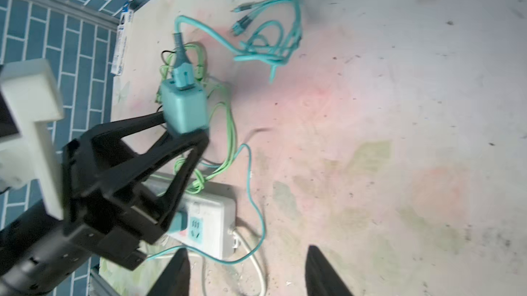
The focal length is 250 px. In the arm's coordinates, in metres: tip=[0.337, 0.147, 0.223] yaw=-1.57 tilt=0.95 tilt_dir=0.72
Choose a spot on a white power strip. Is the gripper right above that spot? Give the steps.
White power strip: at (209, 209)
Where the gripper would land: (385, 203)
Error right in the picture ≈ -0.231 m
Error up in the picture ≈ -0.024 m
Picture right, in the arm's axes = (cos(yaw), sin(yaw)) = (cos(-1.57), sin(-1.57)) = (0.001, -1.000)
Picture up, in the arm's axes = (-sin(yaw), cos(yaw)) = (1.000, 0.001)
Move = error right × picture right + error up × picture up = -0.231 × (0.001, -1.000) + (-0.024) × (1.000, 0.001) = (-0.024, 0.231) m
Goal = tip + move = (0.337, 0.147) + (-0.024, 0.231) = (0.313, 0.378) m
Distance to move = √((-0.024)² + 0.231²) = 0.232 m
Lined up (within 0.02 m)? 0.232 ≥ 0.02, so no
